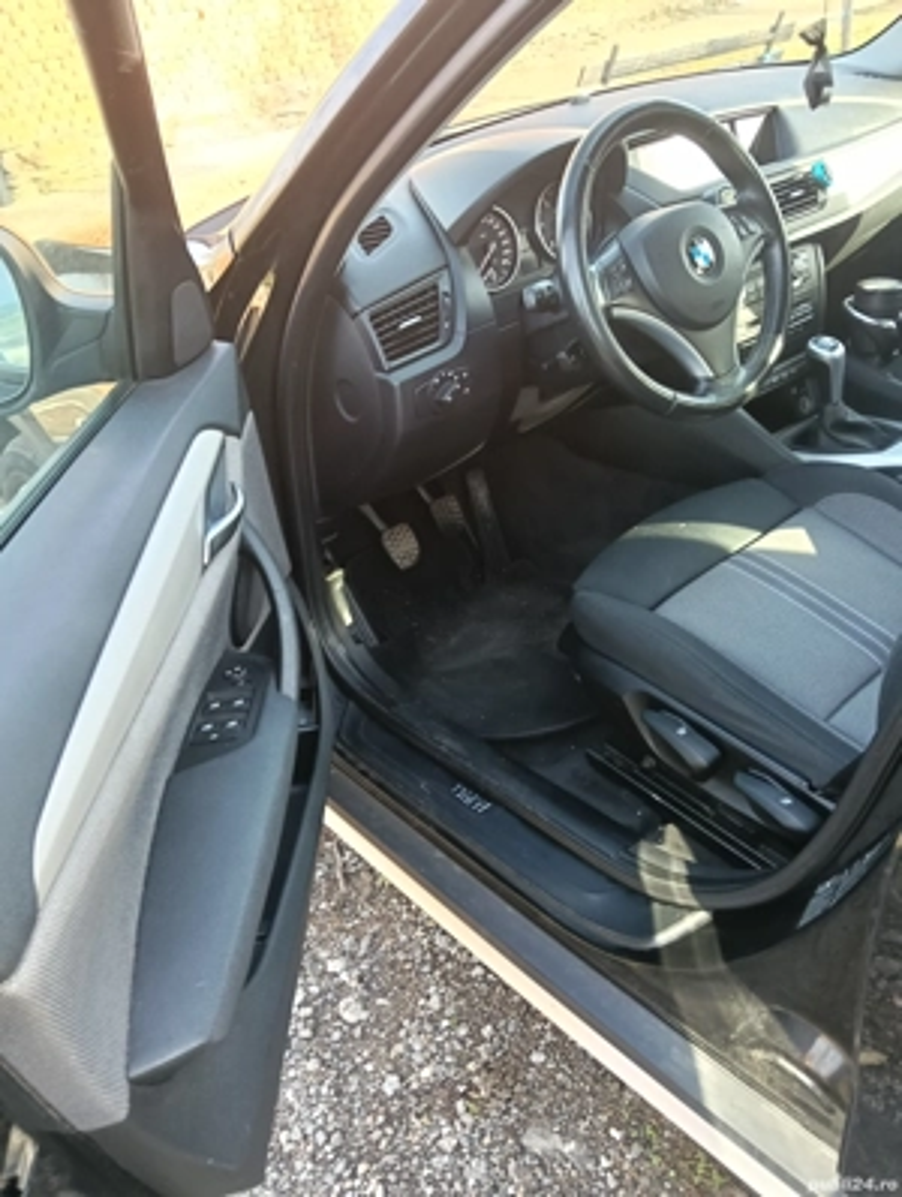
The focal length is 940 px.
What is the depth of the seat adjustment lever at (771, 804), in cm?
106.5
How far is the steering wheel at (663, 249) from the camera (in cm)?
115.4
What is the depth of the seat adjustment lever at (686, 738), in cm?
113.8
